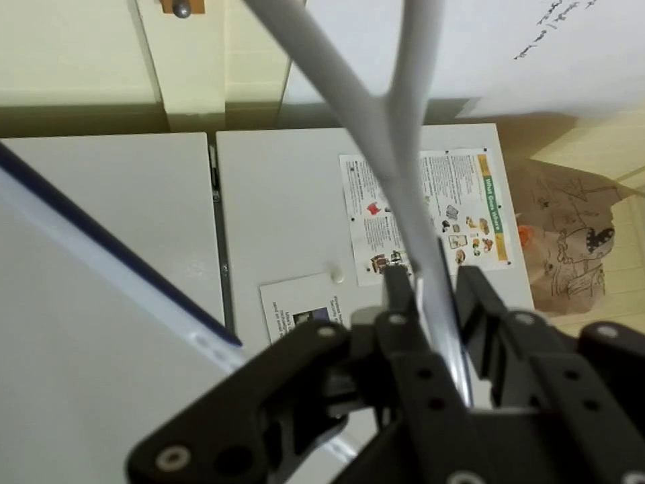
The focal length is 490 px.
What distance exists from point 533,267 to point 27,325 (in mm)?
805

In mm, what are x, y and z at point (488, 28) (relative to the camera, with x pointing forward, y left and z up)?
(662, -225, 290)

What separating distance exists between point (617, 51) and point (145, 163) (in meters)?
0.746

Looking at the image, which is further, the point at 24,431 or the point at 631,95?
the point at 631,95

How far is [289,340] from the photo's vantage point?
0.381 ft

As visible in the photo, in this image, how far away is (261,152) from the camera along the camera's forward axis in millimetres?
761

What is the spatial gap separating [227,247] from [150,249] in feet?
0.351

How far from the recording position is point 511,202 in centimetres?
89.6

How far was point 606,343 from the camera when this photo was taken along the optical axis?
0.113 meters

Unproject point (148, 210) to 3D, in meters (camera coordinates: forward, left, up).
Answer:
(0.718, 0.250, 0.045)

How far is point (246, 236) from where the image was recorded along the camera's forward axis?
736 mm

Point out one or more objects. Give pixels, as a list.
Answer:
- white clothes hanger (402, 182)

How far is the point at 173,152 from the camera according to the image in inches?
29.05

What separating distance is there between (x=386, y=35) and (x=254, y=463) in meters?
0.654

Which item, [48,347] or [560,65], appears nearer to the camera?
[48,347]

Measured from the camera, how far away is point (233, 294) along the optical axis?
718 mm

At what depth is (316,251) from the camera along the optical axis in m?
0.751

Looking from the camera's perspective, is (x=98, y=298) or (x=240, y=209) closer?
(x=98, y=298)
